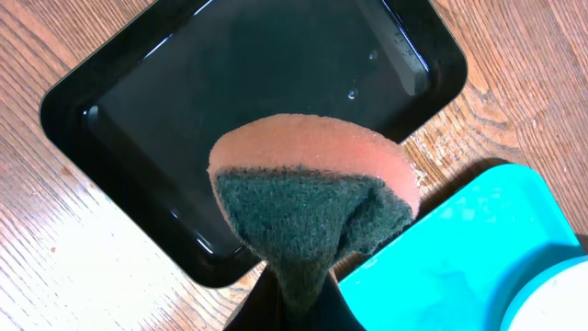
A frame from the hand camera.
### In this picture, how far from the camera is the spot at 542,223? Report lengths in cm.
Roughly 30 centimeters from the viewpoint.

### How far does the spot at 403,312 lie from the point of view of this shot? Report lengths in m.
Roughly 0.30 meters from the viewpoint.

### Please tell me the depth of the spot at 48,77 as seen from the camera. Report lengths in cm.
About 23 centimeters from the camera.

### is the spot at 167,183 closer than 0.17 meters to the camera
no

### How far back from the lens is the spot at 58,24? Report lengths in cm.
Estimated at 23 centimeters.

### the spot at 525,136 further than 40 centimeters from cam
no

